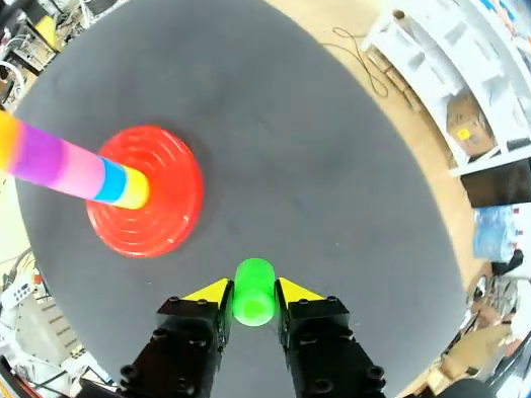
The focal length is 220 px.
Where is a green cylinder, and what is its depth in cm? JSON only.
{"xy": [255, 304], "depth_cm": 10.2}
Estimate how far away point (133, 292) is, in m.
0.248
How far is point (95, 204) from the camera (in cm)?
22.8
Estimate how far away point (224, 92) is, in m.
0.271
